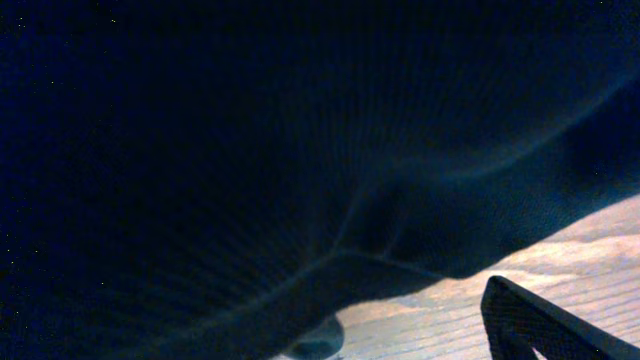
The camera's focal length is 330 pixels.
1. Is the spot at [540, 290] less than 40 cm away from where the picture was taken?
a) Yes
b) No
a
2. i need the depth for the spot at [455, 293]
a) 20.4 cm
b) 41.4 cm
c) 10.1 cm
a
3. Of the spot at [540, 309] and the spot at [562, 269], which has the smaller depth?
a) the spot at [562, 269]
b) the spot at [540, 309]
b
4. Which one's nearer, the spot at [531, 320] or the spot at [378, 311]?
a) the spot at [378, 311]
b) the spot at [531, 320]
b
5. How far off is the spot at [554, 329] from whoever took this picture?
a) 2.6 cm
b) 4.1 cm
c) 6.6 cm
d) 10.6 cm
c
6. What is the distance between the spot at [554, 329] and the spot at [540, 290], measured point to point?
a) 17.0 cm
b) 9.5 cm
a
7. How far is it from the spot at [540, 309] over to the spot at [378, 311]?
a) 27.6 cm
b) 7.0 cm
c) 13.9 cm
c
